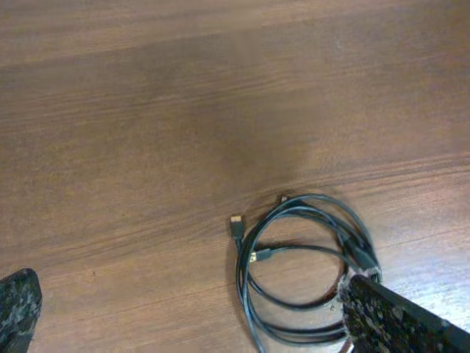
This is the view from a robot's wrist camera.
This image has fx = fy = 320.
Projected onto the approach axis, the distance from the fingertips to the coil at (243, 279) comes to 8.3 inches.
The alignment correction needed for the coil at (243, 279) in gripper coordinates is 2.0 inches to the right and 7.8 inches down.
